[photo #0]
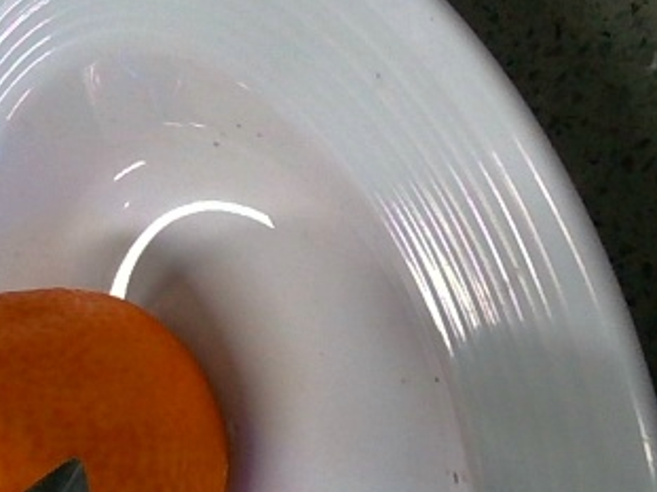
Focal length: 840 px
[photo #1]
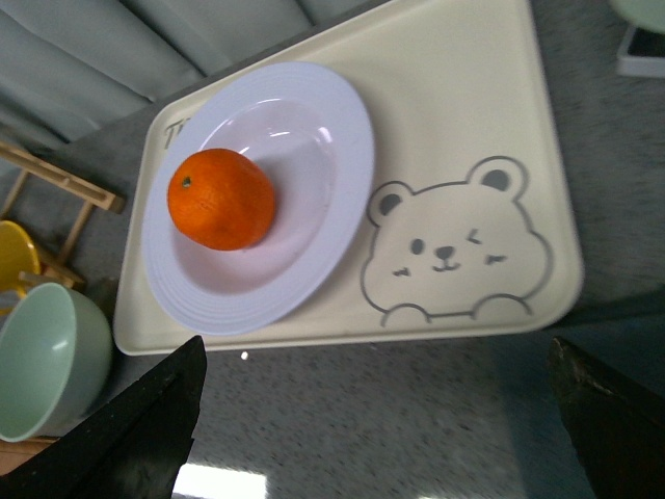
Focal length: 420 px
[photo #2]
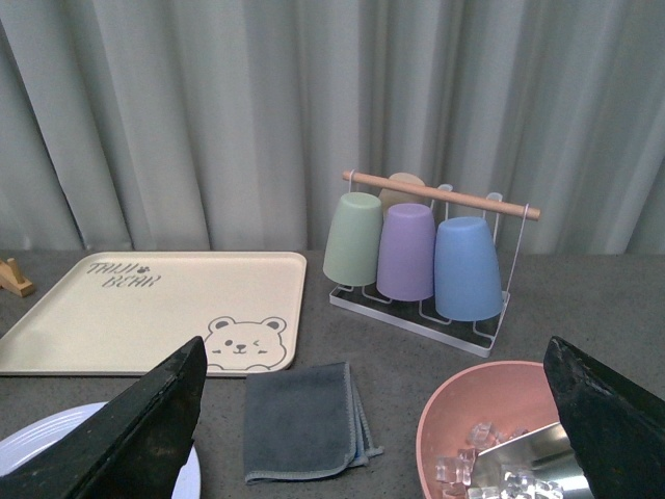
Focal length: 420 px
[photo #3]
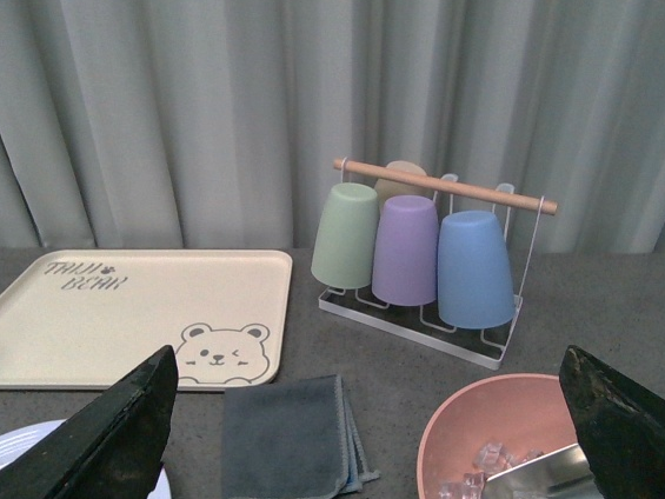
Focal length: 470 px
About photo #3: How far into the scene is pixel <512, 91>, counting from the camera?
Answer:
63.3 centimetres
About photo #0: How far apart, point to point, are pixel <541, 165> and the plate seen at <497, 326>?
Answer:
2.1 centimetres
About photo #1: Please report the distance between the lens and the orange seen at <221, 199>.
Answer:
28.7 centimetres
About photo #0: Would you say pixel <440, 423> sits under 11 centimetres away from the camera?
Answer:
no
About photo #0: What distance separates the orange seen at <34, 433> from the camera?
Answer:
14.4 centimetres
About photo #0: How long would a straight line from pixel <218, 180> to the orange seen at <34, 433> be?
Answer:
6.1 centimetres
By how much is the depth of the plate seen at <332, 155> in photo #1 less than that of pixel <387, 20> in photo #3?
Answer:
31.7 centimetres
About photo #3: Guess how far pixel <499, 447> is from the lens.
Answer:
38.0 centimetres
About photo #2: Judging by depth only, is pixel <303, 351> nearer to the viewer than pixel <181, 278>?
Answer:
yes
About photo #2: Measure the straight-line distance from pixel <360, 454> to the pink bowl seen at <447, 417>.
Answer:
9.4 centimetres
